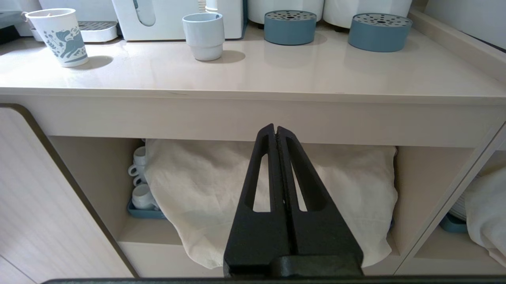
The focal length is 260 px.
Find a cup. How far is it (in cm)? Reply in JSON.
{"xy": [202, 24], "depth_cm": 45.3}
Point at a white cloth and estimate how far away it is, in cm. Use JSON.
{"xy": [195, 169], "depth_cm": 71.8}
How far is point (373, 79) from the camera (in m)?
0.43
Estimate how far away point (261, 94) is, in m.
0.40
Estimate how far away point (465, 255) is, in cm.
70.1
